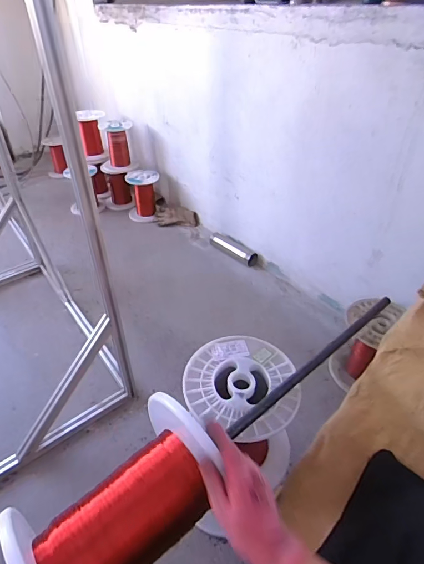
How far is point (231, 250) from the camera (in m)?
1.654
